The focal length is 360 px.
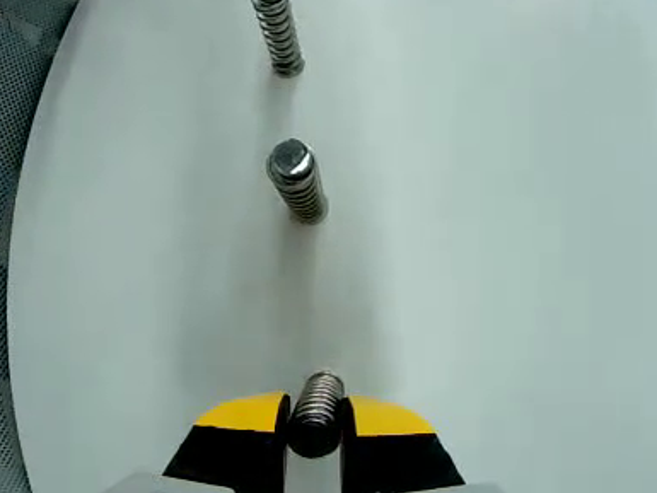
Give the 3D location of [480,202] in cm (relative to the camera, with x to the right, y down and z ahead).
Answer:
(7.1, -2.0, 15.8)

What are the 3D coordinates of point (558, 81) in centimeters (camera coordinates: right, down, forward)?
(13.8, -9.4, 16.6)

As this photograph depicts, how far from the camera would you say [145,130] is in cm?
16.8

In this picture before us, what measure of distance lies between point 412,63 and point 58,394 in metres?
0.27

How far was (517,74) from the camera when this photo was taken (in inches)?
6.57

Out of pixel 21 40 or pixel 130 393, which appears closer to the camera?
pixel 130 393

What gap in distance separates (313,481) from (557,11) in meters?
0.32

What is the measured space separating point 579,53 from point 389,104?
146 millimetres

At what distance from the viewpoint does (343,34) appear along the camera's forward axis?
17.3 centimetres

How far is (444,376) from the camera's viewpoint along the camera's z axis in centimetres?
14.7

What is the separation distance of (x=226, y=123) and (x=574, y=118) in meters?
0.19

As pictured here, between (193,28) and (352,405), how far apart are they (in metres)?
0.21

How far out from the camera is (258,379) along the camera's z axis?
0.15m

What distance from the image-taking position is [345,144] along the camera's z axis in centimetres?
16.3

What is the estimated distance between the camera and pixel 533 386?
0.14 m

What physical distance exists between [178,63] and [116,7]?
0.314 ft

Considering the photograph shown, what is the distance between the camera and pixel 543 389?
14.4 centimetres

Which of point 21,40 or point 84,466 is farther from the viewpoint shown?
point 21,40

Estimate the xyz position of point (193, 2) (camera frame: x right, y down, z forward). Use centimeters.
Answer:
(-8.4, -15.6, 18.1)

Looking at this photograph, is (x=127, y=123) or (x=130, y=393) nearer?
(x=130, y=393)

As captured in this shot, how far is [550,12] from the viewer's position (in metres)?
0.17
